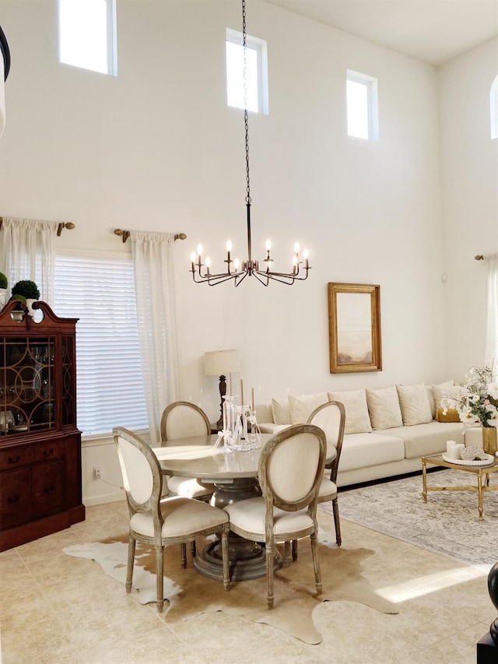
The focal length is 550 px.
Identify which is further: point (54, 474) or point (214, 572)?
point (54, 474)

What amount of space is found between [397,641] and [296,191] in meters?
4.80

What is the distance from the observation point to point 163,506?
3232mm

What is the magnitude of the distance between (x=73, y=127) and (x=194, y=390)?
8.89ft

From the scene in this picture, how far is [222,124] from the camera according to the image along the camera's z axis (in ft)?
19.1

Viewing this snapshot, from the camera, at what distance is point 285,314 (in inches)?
240

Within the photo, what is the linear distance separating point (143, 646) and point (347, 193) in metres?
5.48

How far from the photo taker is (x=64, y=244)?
4.86 meters

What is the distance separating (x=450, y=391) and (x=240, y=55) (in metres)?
4.65

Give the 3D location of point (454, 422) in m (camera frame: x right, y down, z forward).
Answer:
(2.45, 1.08, 6.51)

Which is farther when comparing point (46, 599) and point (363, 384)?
point (363, 384)

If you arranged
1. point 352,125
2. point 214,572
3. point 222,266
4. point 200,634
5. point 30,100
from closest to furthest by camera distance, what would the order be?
point 200,634, point 214,572, point 30,100, point 222,266, point 352,125

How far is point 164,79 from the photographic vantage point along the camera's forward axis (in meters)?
5.46

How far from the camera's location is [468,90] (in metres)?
7.25

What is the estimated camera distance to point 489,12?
6.40 metres

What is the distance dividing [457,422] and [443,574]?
353 centimetres

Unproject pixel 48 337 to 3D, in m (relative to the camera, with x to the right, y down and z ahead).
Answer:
(-1.59, 0.04, 4.34)

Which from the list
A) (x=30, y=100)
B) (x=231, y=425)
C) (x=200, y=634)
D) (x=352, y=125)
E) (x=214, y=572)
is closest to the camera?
(x=200, y=634)

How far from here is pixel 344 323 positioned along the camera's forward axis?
6551 millimetres

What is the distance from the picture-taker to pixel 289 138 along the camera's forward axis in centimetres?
625

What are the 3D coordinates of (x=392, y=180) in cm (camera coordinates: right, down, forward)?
(188, -198, 715)

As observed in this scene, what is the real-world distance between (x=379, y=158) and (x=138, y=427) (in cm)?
454
